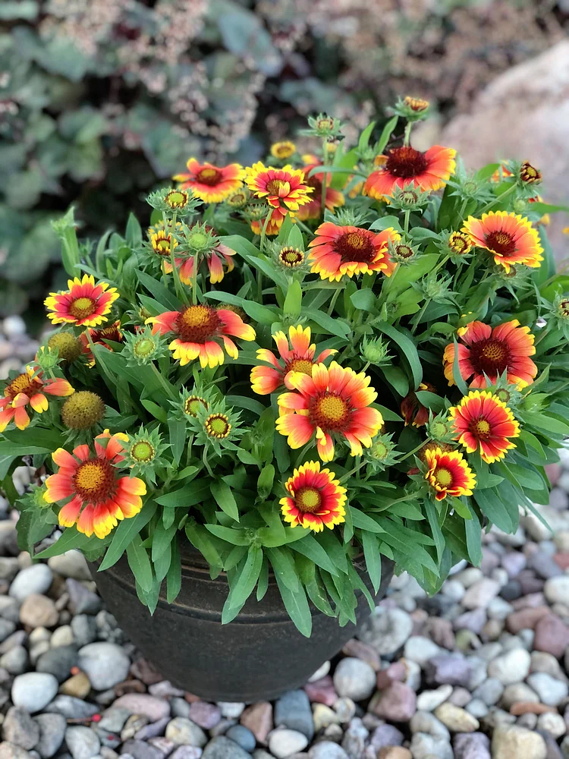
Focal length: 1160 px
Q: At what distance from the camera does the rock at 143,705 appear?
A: around 117.8 cm
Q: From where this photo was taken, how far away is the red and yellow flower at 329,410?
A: around 87.3 cm
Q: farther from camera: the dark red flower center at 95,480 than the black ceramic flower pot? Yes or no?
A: no
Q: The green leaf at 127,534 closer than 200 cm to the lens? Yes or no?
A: yes
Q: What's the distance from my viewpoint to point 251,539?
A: around 93.8 cm
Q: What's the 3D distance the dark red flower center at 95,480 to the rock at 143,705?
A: around 39.4 cm
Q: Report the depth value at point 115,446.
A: around 89.4 cm
